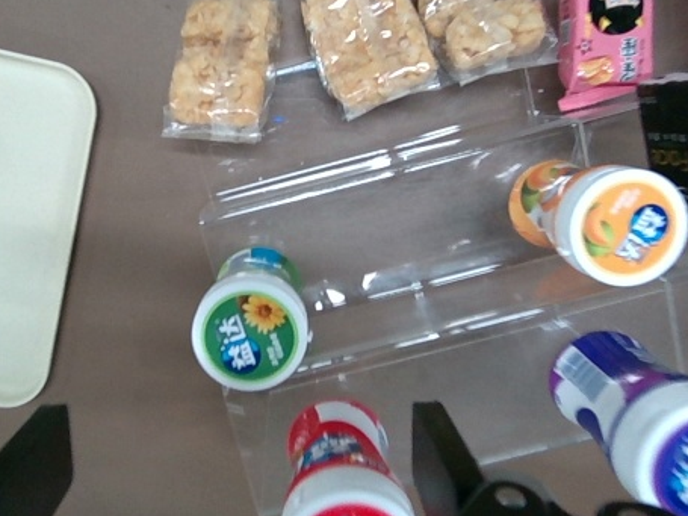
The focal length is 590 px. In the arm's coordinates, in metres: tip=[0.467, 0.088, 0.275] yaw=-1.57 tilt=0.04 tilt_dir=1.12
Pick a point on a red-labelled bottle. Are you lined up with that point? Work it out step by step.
Red-labelled bottle: pixel (347, 510)
Spot straight below the gripper: (271, 295)
Gap right in the image ≈ 0.030 m
Gap up in the image ≈ -0.067 m
Image right, in the arm's axes = (cos(yaw), sin(yaw)) = (cos(-1.57), sin(-1.57)) = (0.001, -1.000)
Image up, in the arm's axes = (-sin(yaw), cos(yaw)) = (1.000, 0.001)
Move = gap right × image right + gap up × image up = 0.030 × (0.001, -1.000) + (-0.067) × (1.000, 0.001) = (-0.067, -0.030) m
Target = tip + move = (0.467, 0.088) + (-0.067, -0.030) = (0.400, 0.058) m
Distance to move = √((-0.067)² + (-0.030)²) = 0.073 m
Lined up (within 0.02 m)? 0.073 ≥ 0.02, so no
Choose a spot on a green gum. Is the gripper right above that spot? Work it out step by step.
Green gum: pixel (248, 326)
Spot straight below the gripper: (271, 295)
Gap right in the image ≈ -0.011 m
Gap up in the image ≈ -0.015 m
Image right, in the arm's axes = (cos(yaw), sin(yaw)) = (cos(-1.57), sin(-1.57)) = (0.001, -1.000)
Image up, in the arm's axes = (-sin(yaw), cos(yaw)) = (1.000, 0.001)
Move = gap right × image right + gap up × image up = -0.011 × (0.001, -1.000) + (-0.015) × (1.000, 0.001) = (-0.015, 0.011) m
Target = tip + move = (0.467, 0.088) + (-0.015, 0.011) = (0.452, 0.099) m
Distance to move = √((-0.015)² + 0.011²) = 0.019 m
Lined up (within 0.02 m)? 0.019 < 0.02, so yes
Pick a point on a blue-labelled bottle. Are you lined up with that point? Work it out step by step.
Blue-labelled bottle: pixel (664, 425)
Spot straight below the gripper: (271, 295)
Gap right in the image ≈ 0.146 m
Gap up in the image ≈ -0.036 m
Image right, in the arm's axes = (cos(yaw), sin(yaw)) = (cos(-1.57), sin(-1.57)) = (0.001, -1.000)
Image up, in the arm's axes = (-sin(yaw), cos(yaw)) = (1.000, 0.001)
Move = gap right × image right + gap up × image up = 0.146 × (0.001, -1.000) + (-0.036) × (1.000, 0.001) = (-0.036, -0.146) m
Target = tip + move = (0.467, 0.088) + (-0.036, -0.146) = (0.431, -0.058) m
Distance to move = √((-0.036)² + (-0.146)²) = 0.150 m
Lined up (within 0.02 m)? 0.150 ≥ 0.02, so no
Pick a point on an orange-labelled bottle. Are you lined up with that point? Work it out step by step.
Orange-labelled bottle: pixel (602, 221)
Spot straight below the gripper: (271, 295)
Gap right in the image ≈ 0.150 m
Gap up in the image ≈ 0.031 m
Image right, in the arm's axes = (cos(yaw), sin(yaw)) = (cos(-1.57), sin(-1.57)) = (0.001, -1.000)
Image up, in the arm's axes = (-sin(yaw), cos(yaw)) = (1.000, 0.001)
Move = gap right × image right + gap up × image up = 0.150 × (0.001, -1.000) + 0.031 × (1.000, 0.001) = (0.031, -0.150) m
Target = tip + move = (0.467, 0.088) + (0.031, -0.150) = (0.498, -0.062) m
Distance to move = √(0.031² + (-0.150)²) = 0.153 m
Lined up (within 0.02 m)? 0.153 ≥ 0.02, so no
